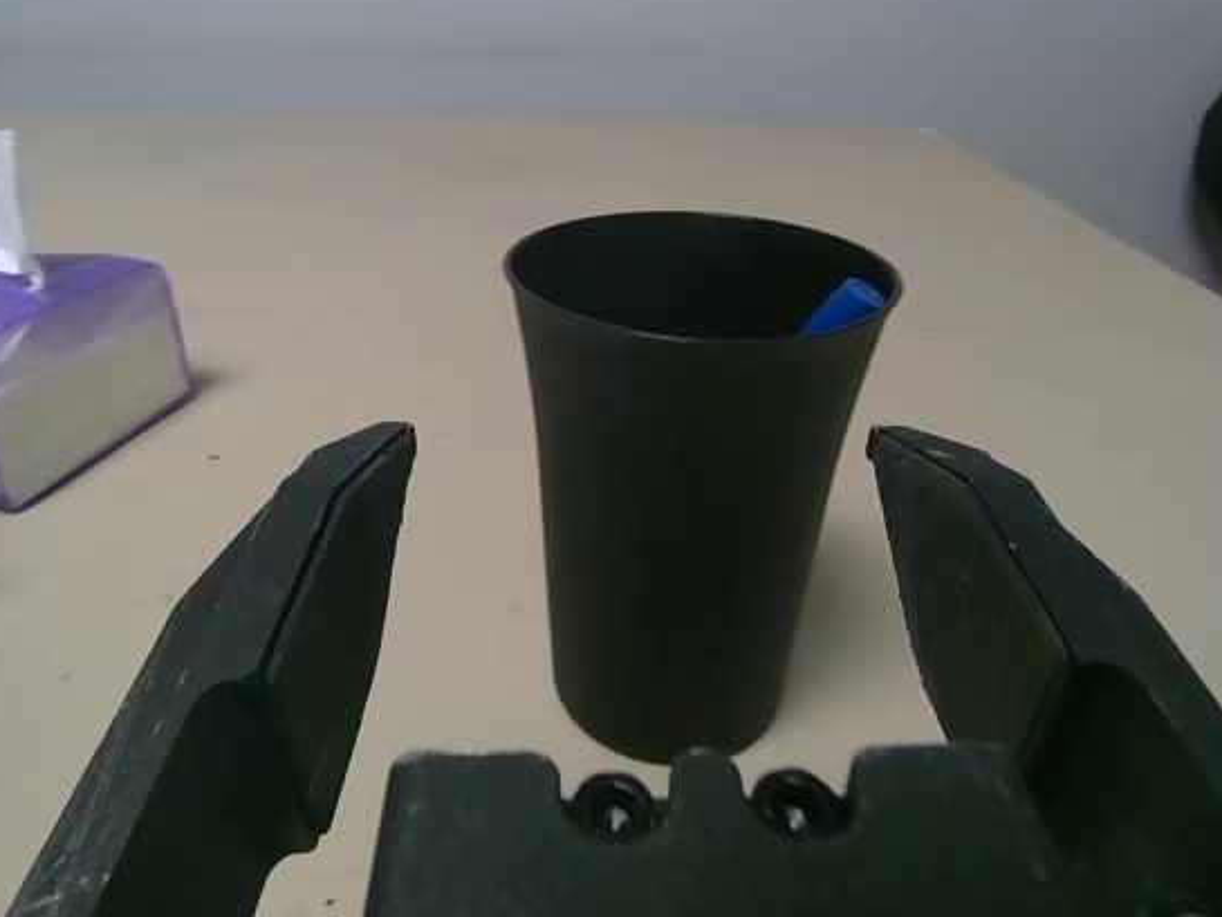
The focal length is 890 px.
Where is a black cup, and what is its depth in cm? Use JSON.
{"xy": [696, 467], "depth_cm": 17.1}
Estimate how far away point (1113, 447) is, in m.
0.362
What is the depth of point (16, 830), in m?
0.195
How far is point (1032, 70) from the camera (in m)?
1.232
